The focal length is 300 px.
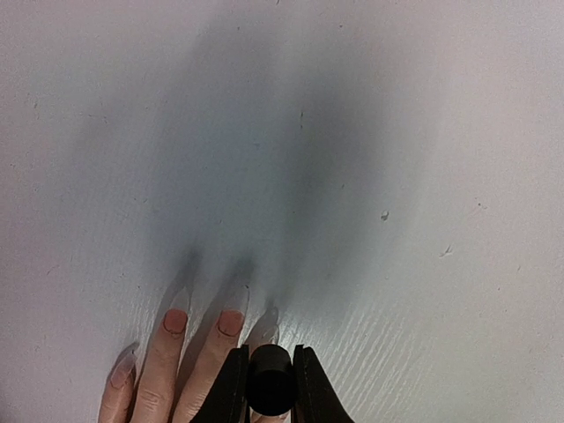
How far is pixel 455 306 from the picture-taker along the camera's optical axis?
144mm

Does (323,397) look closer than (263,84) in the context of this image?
Yes

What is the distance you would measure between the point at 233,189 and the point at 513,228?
16.7cm

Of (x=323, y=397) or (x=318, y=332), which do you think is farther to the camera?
(x=318, y=332)

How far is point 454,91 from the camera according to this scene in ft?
0.46

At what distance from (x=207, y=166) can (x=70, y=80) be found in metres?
0.10

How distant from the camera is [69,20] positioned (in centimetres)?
12.7

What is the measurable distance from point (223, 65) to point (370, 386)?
0.19 m

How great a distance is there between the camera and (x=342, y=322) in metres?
0.14

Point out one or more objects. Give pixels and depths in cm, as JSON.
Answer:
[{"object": "round black cap", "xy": [270, 388], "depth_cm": 6.7}, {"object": "nails", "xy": [175, 321], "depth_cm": 12.1}]

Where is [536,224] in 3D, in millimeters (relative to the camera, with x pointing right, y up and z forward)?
(172, -12, 145)

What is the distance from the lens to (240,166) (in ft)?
0.45

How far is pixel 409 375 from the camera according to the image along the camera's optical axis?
14.4 centimetres

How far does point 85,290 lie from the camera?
0.13 metres

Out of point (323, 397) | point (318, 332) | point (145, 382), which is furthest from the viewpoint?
point (318, 332)

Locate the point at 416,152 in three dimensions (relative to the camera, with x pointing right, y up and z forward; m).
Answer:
(0.072, 0.027, 0.139)

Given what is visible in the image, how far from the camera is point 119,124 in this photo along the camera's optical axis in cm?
13.2

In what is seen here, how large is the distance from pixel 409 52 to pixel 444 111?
3.7 cm
